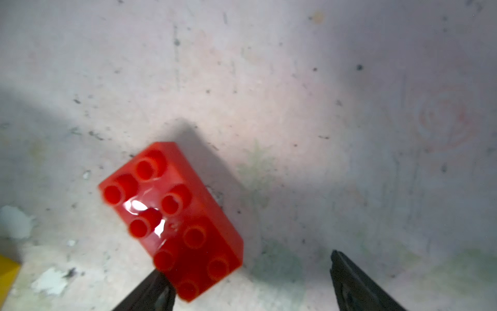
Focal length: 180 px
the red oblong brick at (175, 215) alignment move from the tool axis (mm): 32 to the left and 36 up
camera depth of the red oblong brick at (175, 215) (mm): 72
